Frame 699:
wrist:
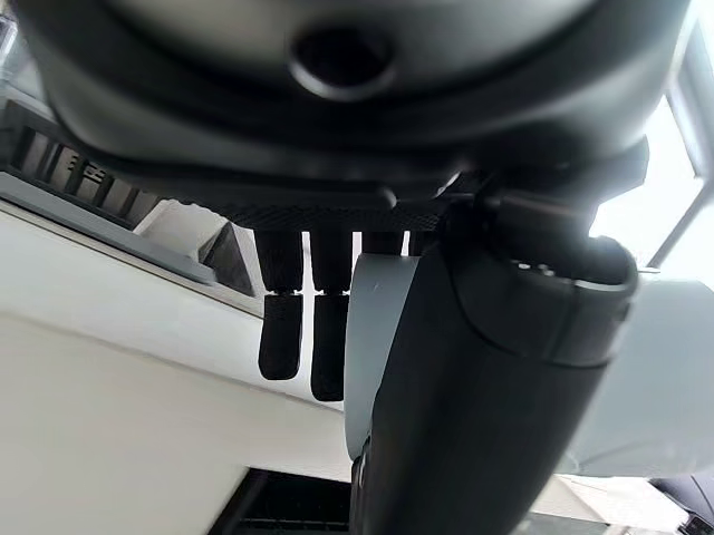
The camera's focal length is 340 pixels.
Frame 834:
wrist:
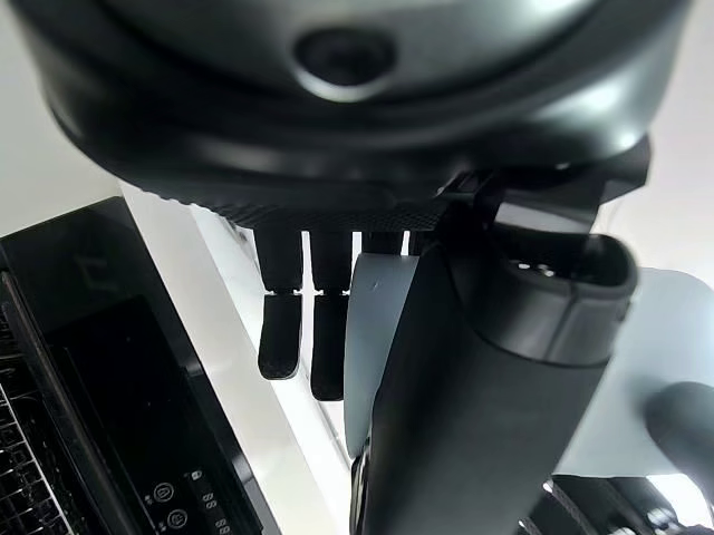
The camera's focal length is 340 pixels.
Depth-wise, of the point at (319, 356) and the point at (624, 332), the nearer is the point at (624, 332).
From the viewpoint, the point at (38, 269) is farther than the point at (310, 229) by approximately 7.6 inches.
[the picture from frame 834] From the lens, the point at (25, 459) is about 12.0 inches away.
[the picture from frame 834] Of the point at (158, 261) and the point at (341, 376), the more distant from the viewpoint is the point at (158, 261).
